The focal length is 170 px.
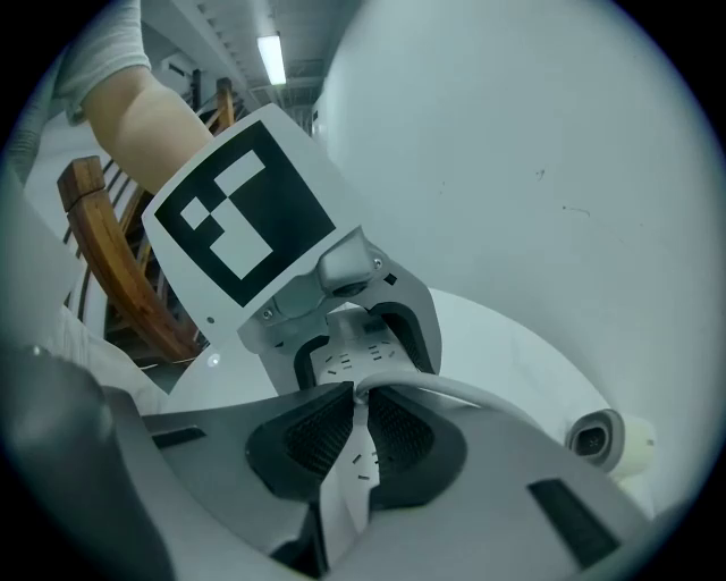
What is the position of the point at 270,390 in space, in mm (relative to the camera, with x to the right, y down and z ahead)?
(-98, 104, 153)

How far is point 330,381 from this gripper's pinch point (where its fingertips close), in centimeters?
4.3

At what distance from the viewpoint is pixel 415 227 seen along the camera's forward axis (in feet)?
1.838

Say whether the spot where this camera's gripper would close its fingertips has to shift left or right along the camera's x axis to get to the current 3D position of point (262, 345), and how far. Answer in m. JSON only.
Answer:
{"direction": "left", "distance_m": 0.064}

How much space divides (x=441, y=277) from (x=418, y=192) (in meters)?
0.290

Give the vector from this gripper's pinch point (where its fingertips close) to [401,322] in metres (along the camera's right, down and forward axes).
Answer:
(0.039, -0.027, 0.036)

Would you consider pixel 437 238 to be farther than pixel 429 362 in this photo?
Yes

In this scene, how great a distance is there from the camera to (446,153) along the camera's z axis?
342 mm

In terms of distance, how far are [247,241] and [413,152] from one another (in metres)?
0.624

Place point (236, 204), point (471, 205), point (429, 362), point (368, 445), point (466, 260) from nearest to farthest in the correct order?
point (236, 204)
point (368, 445)
point (429, 362)
point (471, 205)
point (466, 260)

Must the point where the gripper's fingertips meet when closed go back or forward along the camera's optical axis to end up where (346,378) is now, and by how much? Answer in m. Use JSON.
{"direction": "forward", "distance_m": 0.031}

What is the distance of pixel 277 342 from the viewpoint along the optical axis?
0.110m

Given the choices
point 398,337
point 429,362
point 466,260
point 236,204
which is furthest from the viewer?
point 466,260

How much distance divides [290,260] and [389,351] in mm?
123

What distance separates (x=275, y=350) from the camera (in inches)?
4.42

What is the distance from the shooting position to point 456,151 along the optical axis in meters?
0.310

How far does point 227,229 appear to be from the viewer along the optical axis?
60mm

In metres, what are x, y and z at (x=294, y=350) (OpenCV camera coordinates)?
(-0.050, 0.042, 0.115)

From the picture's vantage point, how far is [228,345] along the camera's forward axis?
0.189m

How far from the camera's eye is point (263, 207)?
6.3 cm

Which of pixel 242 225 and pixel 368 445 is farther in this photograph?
pixel 368 445

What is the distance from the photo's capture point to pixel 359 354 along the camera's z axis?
154 millimetres

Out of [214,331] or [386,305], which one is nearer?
[214,331]

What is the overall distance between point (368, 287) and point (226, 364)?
202 mm

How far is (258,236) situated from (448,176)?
481 mm

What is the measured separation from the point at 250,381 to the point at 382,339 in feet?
0.506

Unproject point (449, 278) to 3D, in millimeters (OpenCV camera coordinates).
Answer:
(242, -39, 450)
